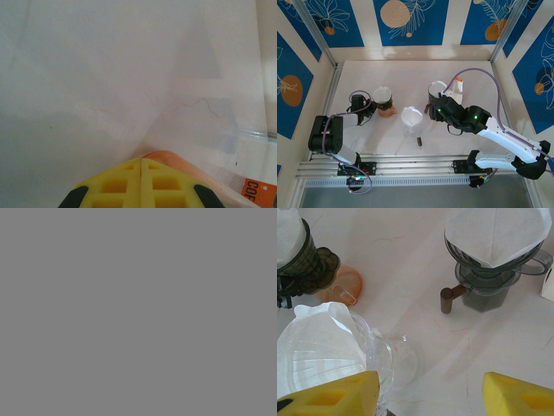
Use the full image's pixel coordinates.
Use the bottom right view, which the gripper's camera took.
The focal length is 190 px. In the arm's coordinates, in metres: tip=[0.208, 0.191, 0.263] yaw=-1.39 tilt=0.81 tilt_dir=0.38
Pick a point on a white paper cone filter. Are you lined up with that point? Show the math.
White paper cone filter: pixel (322, 342)
Spot straight below the gripper: (458, 377)
Error right in the picture ≈ -0.142 m
Error up in the picture ≈ 0.036 m
Picture right, in the arm's axes = (cos(yaw), sin(yaw)) = (cos(-1.39), sin(-1.39)) = (0.180, -0.984)
Picture up, in the arm's axes = (-sin(yaw), cos(yaw)) = (0.984, 0.180)
Move = error right × picture right + error up × picture up = -0.142 × (0.180, -0.984) + 0.036 × (0.984, 0.180) = (0.010, 0.146) m
New position = tip + move = (0.208, 0.191) + (0.010, 0.146) = (0.218, 0.337) m
Distance to move = √(0.010² + 0.146²) = 0.146 m
Lined up (within 0.02 m)? 0.146 ≥ 0.02, so no
